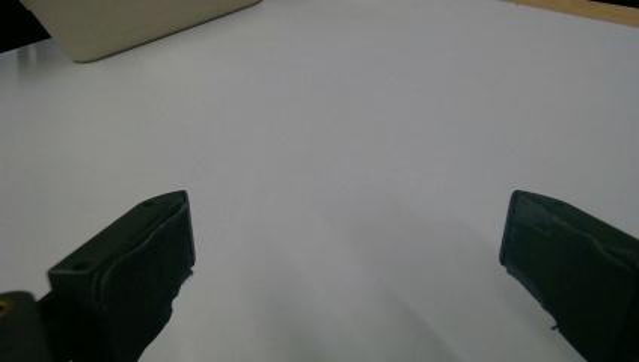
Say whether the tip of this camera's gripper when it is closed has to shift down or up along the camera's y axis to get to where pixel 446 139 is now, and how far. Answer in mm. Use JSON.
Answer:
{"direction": "up", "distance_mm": 31}

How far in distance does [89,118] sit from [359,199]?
0.801ft

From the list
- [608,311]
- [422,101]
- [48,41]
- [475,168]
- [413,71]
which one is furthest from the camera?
[48,41]

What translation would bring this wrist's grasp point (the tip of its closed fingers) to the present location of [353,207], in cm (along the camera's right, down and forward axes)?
(0.9, 0.7, 5.5)

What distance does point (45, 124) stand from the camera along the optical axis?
27.5cm

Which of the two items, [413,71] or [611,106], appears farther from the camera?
[413,71]

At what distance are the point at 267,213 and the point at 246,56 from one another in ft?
0.667

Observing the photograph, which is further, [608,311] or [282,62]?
[282,62]

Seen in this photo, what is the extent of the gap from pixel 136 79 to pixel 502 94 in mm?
318

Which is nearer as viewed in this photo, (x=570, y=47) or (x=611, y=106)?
(x=611, y=106)

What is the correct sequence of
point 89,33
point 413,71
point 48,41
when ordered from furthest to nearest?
point 48,41
point 89,33
point 413,71

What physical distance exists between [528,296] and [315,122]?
0.505 feet

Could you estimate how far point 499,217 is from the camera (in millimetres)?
151

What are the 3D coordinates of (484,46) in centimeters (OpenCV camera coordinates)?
(13.7, -11.2, 27.0)

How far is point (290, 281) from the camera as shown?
144 mm

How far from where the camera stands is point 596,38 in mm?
254

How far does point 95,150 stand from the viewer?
23.8 centimetres

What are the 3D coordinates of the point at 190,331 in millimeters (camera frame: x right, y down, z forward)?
(-53, 62, 134)

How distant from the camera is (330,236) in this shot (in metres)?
0.157

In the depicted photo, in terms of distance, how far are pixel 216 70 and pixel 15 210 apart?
0.183 meters

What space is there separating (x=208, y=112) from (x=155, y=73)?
112 mm

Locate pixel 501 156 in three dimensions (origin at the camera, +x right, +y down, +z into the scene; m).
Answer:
(0.100, -0.013, 0.179)

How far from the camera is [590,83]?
0.215 m

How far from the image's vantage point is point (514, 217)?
85mm

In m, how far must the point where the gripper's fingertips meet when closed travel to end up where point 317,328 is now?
0.054

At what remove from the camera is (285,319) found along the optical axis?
13.2 centimetres

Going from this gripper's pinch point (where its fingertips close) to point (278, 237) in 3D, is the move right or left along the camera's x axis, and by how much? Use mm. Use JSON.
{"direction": "left", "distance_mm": 29}
